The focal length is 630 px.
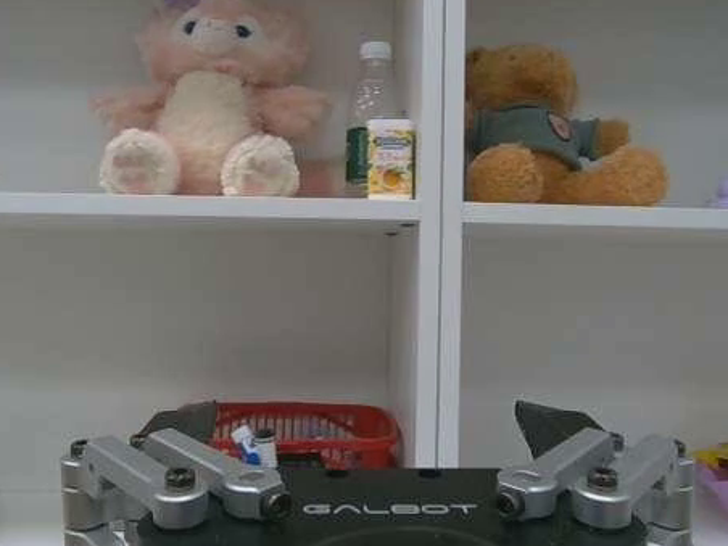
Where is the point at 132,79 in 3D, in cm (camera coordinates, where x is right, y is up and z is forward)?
(-29.0, 24.3, 77.6)

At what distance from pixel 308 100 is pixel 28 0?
0.406m

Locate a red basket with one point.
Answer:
(298, 434)

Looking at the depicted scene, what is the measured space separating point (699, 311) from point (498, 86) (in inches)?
15.75

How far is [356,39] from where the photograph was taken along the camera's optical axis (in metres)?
0.794

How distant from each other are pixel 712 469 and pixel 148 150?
717 millimetres

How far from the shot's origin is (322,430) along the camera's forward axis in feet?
2.577

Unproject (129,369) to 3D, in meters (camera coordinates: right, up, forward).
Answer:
(-0.294, -0.121, 0.779)

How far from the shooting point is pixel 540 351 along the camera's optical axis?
0.817m

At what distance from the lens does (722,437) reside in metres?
0.834

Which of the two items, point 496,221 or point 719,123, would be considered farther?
point 719,123

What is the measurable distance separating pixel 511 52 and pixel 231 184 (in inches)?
14.37

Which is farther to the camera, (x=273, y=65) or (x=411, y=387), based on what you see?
(x=273, y=65)

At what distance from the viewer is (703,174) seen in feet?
2.717

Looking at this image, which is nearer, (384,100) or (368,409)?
(384,100)

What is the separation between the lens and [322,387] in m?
0.798

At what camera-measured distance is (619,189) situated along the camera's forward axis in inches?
24.28

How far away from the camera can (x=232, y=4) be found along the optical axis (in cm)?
68.1
